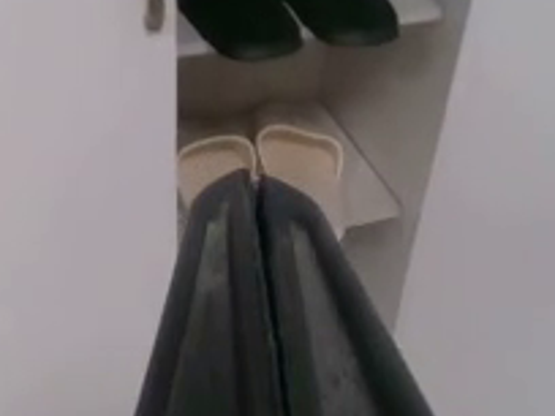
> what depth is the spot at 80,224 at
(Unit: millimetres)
630 mm
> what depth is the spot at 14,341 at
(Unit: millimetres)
681 mm
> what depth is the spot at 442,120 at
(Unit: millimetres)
713 mm
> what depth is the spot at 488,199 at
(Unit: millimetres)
723 mm
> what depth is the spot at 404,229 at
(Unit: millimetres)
810 mm
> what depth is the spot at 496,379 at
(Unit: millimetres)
817 mm
